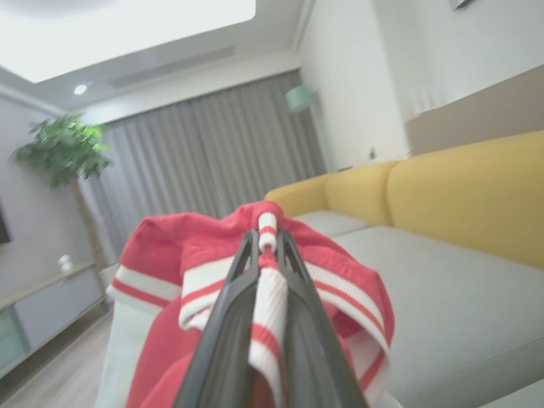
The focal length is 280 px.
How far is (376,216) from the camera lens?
1727 mm

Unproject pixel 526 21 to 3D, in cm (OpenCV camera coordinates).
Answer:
(107.1, -77.1, 114.2)

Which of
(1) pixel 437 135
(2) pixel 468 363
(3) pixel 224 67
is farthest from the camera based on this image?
(3) pixel 224 67

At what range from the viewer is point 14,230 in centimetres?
213.6

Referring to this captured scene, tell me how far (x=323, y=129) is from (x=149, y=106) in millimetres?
2183

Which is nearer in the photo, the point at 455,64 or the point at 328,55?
the point at 455,64

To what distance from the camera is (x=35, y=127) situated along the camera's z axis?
259.0cm

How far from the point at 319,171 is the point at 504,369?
3.318 meters

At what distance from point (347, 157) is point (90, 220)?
9.051ft

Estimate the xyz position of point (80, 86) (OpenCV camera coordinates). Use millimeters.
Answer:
(-2156, -1324, 3062)

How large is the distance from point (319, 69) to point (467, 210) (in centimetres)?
245.3

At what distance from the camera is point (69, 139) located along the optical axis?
254.0 cm

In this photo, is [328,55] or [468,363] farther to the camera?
[328,55]

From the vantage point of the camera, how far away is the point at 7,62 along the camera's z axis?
2.318 meters

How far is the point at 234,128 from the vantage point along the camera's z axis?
3.605m

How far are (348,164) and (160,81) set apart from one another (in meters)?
2.533

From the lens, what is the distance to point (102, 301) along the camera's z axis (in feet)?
8.207

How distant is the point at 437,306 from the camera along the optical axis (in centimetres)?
63.7

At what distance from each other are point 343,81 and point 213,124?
1.772 meters

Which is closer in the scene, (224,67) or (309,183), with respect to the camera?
(309,183)

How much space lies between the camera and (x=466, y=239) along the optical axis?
3.349 feet

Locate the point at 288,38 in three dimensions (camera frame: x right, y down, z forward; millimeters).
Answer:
(191, -1968, 3347)

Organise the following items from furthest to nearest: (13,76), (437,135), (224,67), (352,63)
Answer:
1. (224,67)
2. (13,76)
3. (352,63)
4. (437,135)
